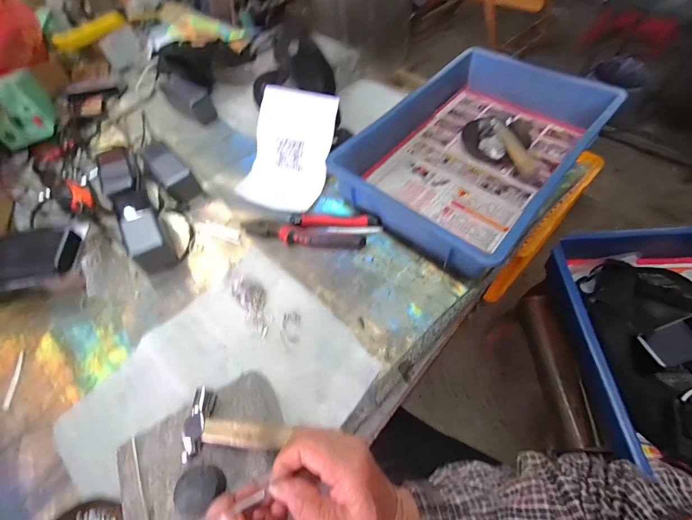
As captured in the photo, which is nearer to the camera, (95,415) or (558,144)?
(95,415)

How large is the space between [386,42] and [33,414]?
6.104 ft

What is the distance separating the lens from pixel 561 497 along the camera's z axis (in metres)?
0.268

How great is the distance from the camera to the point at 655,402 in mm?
449

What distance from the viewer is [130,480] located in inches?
12.02

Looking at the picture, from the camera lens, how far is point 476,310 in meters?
1.037

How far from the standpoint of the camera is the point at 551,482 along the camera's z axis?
0.282 metres

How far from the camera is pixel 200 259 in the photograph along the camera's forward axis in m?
0.522

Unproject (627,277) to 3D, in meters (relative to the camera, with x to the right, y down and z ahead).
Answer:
(0.465, 0.028, 0.535)

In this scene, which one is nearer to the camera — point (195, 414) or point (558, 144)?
point (195, 414)

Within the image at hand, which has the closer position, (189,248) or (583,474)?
(583,474)

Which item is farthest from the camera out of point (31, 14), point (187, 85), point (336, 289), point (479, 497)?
point (31, 14)

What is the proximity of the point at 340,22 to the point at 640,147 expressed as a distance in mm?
1419

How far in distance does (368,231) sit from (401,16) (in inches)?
63.05

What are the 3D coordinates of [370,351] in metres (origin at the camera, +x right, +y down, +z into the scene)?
(0.032, 0.118, 0.421)

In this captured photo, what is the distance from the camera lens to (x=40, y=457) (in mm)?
380

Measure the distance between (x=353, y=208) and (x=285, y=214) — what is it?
0.382 feet

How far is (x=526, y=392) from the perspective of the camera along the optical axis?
35.41 inches

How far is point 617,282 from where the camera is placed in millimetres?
517

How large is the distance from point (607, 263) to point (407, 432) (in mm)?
436

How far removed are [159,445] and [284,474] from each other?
162 millimetres

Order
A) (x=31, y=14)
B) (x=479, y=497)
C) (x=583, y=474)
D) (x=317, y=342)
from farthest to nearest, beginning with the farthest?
(x=31, y=14), (x=317, y=342), (x=583, y=474), (x=479, y=497)

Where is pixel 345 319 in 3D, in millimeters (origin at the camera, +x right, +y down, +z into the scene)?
(-1, 81, 442)
